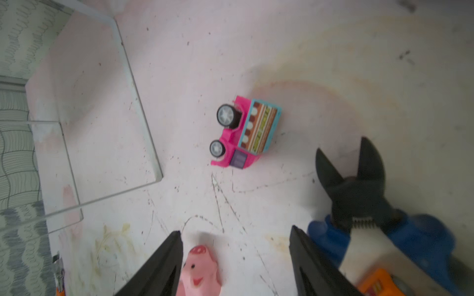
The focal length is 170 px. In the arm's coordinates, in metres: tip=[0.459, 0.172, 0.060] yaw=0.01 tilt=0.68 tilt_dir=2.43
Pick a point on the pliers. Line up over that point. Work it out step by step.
Pliers: pixel (418, 233)
Spot straight below the gripper: (261, 213)
Offset right in the image: about 0.079 m
Offset up in the image: about 0.017 m (measured parallel to the ground, though from here the point appears below the landing spot)
Image right, in the arm's axes = (cos(yaw), sin(yaw)) = (cos(0.01), sin(0.01)) = (1.000, 0.010)
Image up, in the arm's axes = (-sin(yaw), cos(yaw)) = (-0.010, 1.000)
Move = offset right * image right + offset up * image up = 0.079 * (1.000, 0.010) + 0.017 * (-0.010, 1.000) = (0.079, 0.018) m
New position = tip + move = (0.459, 0.172) + (0.079, 0.018) = (0.538, 0.190) m
Length of the move = sqrt(0.079^2 + 0.018^2) = 0.081 m
Lined up before the move (within 0.02 m)? 0.081 >= 0.02, so no
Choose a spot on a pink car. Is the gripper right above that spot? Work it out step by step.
Pink car: pixel (249, 119)
Spot straight below the gripper: (261, 213)
Offset right in the image: about 0.003 m
Offset up in the image: about 0.065 m
Image right, in the arm's axes = (cos(yaw), sin(yaw)) = (cos(0.01), sin(0.01)) = (1.000, 0.010)
Image up, in the arm's axes = (-sin(yaw), cos(yaw)) = (-0.010, 1.000)
Move = offset right * image right + offset up * image up = 0.003 * (1.000, 0.010) + 0.065 * (-0.010, 1.000) = (0.002, 0.065) m
New position = tip + move = (0.459, 0.172) + (0.002, 0.065) = (0.461, 0.237) m
Length of the move = sqrt(0.002^2 + 0.065^2) = 0.065 m
Lined up (within 0.02 m)? 0.065 >= 0.02, so no
